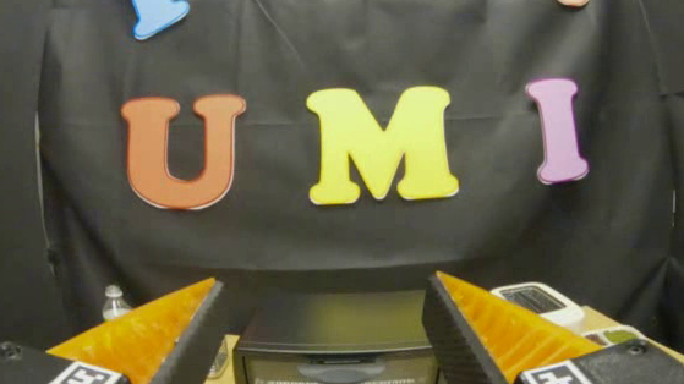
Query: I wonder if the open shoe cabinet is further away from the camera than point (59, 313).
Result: Can't see any open shoe cabinet
Query: If I drew a straight line from the toaster oven at (338, 372) to point (178, 10), how long would it be? (Unit: meters)
Result: 0.983 m
Query: what is distance between point (286, 214) and point (450, 33)
(Unit: meters)
Result: 0.666 m
Query: I'd like the distance from the camera to point (573, 165). (Unit: meters)
Result: 0.903 m
